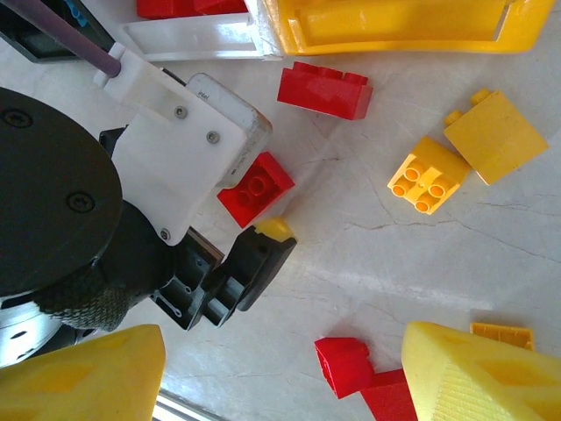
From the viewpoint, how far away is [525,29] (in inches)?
5.69

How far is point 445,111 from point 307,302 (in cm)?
16.7

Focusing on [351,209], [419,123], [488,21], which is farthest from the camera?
[351,209]

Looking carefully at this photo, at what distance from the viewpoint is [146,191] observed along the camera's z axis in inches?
6.45

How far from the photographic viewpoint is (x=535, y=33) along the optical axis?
146 mm

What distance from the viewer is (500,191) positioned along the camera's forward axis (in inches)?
7.64

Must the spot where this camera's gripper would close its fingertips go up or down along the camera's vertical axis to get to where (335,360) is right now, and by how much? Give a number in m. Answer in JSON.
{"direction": "down", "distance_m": 0.072}

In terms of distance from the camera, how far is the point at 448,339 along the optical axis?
0.256 ft

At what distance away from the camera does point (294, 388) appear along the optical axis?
30.4 cm

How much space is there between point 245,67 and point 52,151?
182 mm

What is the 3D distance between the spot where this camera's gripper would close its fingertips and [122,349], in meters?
0.040

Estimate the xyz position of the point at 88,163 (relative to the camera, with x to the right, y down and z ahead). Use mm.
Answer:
(-50, -13, 92)

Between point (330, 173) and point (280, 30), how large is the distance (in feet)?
0.313

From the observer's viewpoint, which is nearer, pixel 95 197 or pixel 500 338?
pixel 95 197

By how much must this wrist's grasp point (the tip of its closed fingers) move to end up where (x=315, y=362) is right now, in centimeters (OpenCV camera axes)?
(3.1, 9.1, 19.3)

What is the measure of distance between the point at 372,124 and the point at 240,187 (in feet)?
0.322

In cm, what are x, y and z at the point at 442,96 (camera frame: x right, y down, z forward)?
(9.4, -6.5, 19.4)

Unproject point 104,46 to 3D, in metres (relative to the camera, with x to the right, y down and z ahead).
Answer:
(-0.124, -0.119, 0.246)

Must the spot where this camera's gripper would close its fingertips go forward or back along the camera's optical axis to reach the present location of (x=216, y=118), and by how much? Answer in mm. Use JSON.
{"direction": "forward", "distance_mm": 56}

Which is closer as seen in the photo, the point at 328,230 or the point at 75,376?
the point at 75,376

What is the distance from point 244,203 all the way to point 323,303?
0.098 metres

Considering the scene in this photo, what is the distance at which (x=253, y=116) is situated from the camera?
5.95 inches

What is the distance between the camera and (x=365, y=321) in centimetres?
25.4

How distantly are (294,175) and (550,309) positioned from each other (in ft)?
0.574

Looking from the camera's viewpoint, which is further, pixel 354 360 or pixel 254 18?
pixel 354 360

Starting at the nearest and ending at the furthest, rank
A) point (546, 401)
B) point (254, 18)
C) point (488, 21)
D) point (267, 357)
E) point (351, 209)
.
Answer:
point (546, 401) → point (488, 21) → point (254, 18) → point (351, 209) → point (267, 357)

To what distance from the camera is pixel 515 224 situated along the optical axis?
195mm
